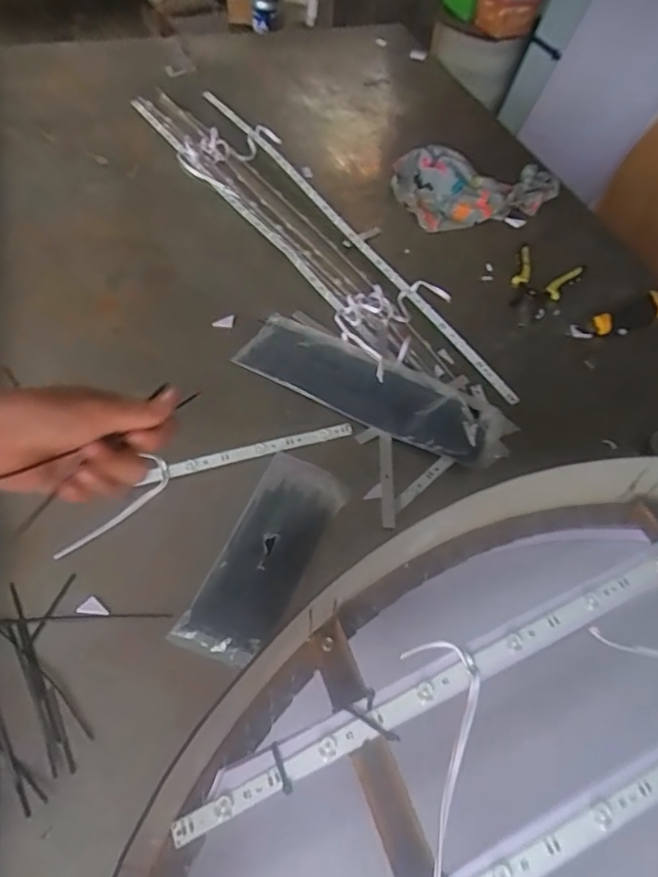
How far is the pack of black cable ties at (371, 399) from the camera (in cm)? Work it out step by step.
Opposite edges: (250, 340), (506, 451)
Actual size ≈ 33.7 cm
Size in the image = √((506 − 250)² + (451 − 340)²) = 279 px
Focal length ≈ 570 px
Depth = focal length × actual size / size in the image = 570 × 33.7 / 279 = 68.8 cm
